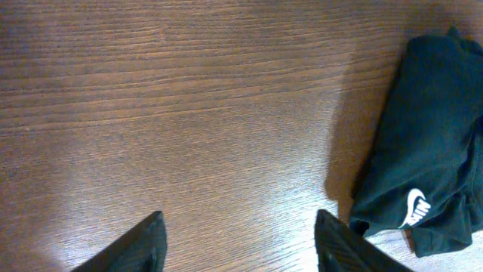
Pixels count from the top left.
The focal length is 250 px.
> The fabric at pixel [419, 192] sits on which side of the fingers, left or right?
That's right.
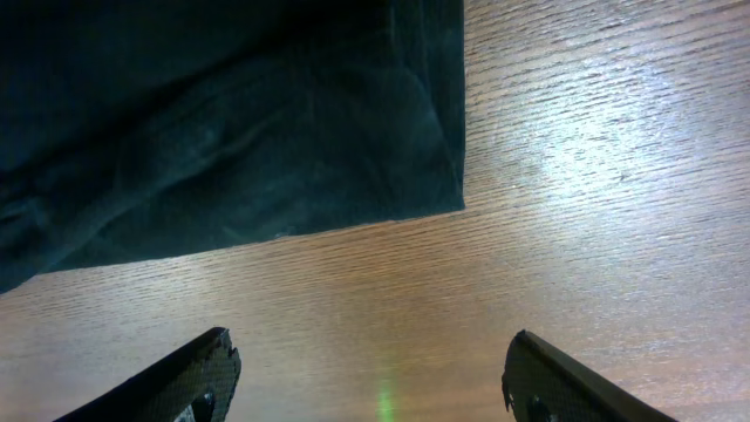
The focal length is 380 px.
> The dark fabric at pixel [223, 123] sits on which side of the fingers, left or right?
That's left.
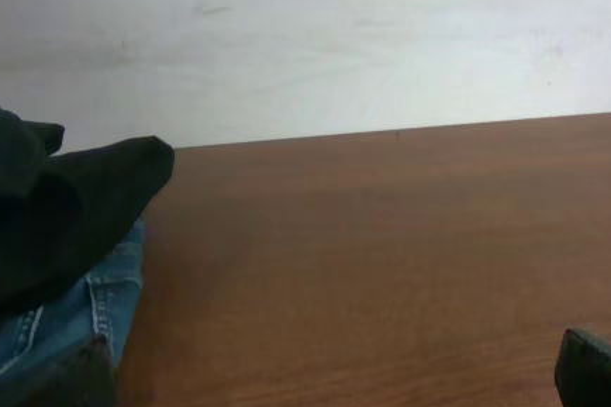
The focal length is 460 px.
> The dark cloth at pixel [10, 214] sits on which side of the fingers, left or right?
That's left.
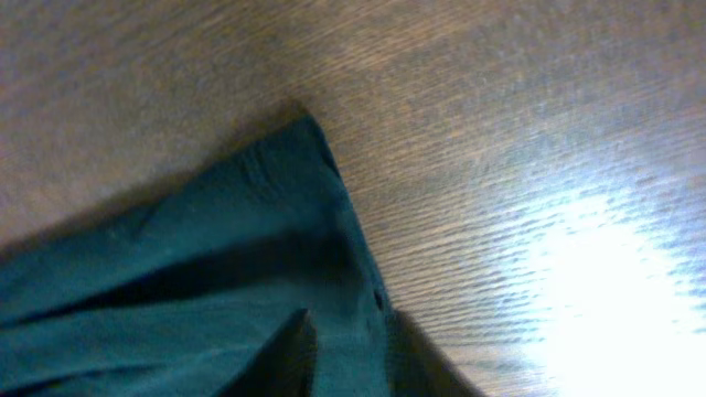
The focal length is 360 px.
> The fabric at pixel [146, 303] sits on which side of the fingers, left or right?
That's left.
